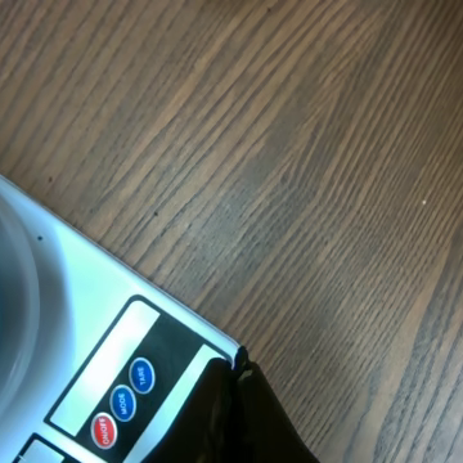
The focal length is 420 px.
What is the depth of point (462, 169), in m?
0.22
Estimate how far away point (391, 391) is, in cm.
20.4
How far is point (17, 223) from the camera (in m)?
0.19
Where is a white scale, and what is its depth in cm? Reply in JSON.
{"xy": [18, 296], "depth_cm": 17.0}
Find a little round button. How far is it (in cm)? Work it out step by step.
Pixel: (127, 394)
Edges: (122, 385), (122, 421)
Apparent size = 421 − 385 = 36 px
Actual size ≈ 1.6 cm
Distance from the camera = focal length × actual size / apparent size = 420 × 1.6 / 36 = 18.7 cm
